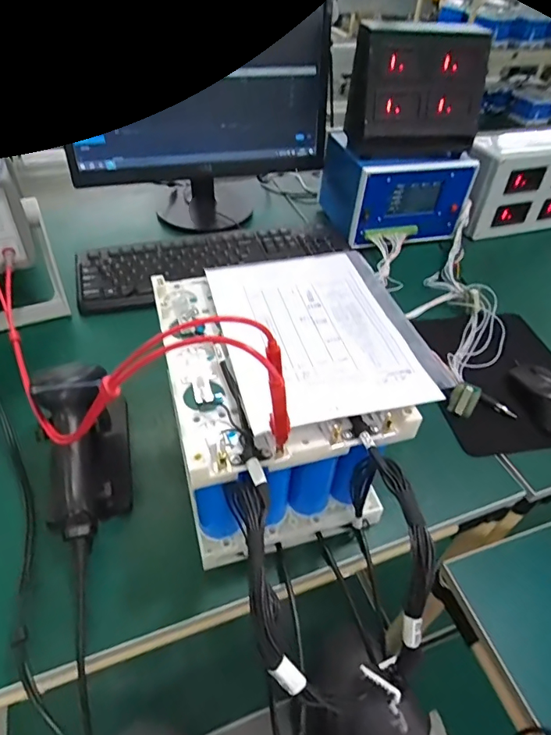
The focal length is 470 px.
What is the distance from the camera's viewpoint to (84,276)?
68.2cm

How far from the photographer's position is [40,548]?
0.426 metres

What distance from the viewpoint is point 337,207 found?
2.659 ft

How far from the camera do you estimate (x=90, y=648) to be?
375mm

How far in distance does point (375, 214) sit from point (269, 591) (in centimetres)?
61.5

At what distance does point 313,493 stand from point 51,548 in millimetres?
246

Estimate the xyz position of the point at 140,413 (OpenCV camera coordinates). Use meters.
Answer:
(-0.155, 0.052, 0.536)

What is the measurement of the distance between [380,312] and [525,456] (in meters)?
0.286

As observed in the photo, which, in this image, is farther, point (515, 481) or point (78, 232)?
point (78, 232)

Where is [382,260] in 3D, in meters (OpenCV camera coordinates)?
(0.174, -0.174, 0.757)

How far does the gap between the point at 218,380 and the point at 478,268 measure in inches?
34.16

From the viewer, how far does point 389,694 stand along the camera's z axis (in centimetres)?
29.7

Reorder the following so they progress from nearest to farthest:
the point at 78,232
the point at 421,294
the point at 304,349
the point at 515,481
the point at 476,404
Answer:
the point at 304,349, the point at 515,481, the point at 476,404, the point at 421,294, the point at 78,232

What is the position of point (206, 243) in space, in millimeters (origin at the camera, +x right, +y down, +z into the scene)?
(-111, -201, 753)

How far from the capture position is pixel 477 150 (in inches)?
28.38

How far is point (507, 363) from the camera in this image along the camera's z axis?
1.952 feet

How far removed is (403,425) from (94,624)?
30.2 centimetres

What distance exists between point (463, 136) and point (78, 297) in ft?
2.018

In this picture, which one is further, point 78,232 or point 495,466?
point 78,232

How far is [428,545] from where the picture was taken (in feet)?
0.946

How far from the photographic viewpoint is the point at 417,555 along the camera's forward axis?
0.287 m

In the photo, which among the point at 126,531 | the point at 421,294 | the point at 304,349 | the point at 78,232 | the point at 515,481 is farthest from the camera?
the point at 78,232
